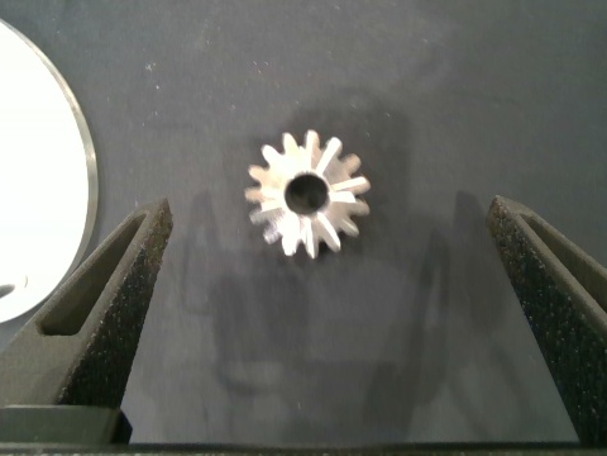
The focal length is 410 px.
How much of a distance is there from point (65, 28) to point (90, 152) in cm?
4.9

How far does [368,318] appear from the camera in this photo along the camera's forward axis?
6.86 inches

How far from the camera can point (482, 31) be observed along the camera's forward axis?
15.0 cm

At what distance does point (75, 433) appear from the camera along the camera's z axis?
61 mm

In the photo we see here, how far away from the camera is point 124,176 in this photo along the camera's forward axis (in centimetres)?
16.9

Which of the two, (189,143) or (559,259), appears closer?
(559,259)

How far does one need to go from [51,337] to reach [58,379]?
1.0 centimetres

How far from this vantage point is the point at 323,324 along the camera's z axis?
0.176 meters

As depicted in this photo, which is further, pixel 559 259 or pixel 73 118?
pixel 73 118

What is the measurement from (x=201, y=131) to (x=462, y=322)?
13.2 centimetres

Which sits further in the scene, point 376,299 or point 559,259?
point 376,299

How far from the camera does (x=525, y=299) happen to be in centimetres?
11.0

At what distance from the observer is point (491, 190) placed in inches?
6.31

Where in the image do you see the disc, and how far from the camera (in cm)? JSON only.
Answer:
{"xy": [32, 253], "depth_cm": 16.8}

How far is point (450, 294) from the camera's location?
0.170 m

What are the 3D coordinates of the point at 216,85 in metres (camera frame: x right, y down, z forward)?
(-0.034, -0.056, 0.160)

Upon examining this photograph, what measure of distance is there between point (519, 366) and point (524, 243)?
0.092m

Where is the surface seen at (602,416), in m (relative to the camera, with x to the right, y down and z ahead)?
(0.057, 0.036, 0.080)

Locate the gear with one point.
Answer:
[306,194]
